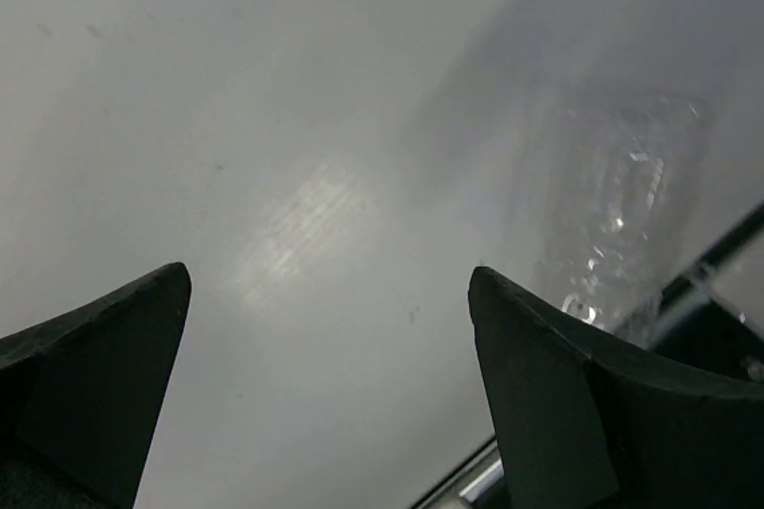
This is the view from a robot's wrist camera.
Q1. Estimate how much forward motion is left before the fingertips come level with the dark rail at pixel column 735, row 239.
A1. About 3.7in.

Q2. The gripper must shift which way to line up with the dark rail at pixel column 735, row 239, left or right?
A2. Right.

